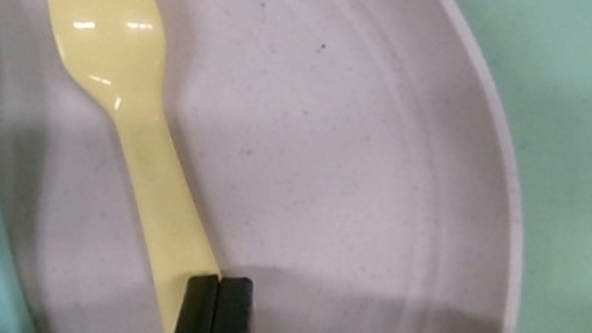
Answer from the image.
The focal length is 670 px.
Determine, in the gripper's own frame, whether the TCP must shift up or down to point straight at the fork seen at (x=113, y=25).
To aim directly at the fork seen at (x=113, y=25), the end effector must shift, in its own frame, up.
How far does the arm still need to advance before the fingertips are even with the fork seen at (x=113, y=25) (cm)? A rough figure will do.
About 1 centimetre, forward only.
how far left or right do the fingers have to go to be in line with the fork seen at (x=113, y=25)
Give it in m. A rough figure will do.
0.03 metres to the left to line up with the fork seen at (x=113, y=25).
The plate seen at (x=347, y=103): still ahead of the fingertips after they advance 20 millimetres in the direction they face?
no
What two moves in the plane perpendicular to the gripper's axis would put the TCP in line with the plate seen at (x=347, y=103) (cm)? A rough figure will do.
The sideways and vertical offset from the gripper's axis to the plate seen at (x=347, y=103) is 3 centimetres to the right and 5 centimetres up.
